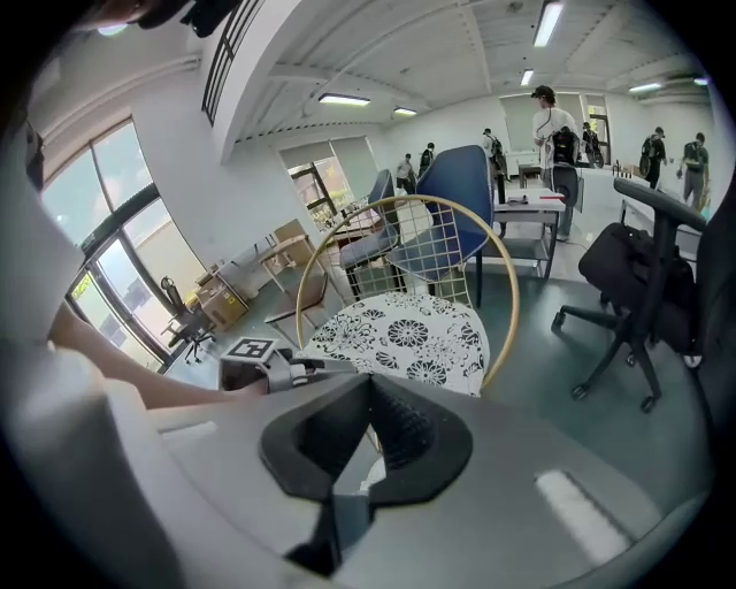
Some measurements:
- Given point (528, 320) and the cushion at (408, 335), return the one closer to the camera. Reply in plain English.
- Between point (528, 320) and the cushion at (408, 335), the one more in the foreground is the cushion at (408, 335).
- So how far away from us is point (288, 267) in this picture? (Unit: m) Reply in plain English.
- In camera coordinates, point (288, 267) has a depth of 3.115 m.
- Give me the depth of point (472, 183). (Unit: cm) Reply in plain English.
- The range from the camera to point (472, 183) is 60.8 cm.
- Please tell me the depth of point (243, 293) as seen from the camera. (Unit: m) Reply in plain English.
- From the lens, point (243, 293) is about 2.550 m away.
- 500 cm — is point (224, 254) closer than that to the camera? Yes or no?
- Yes.
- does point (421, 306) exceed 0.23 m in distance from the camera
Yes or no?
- Yes.
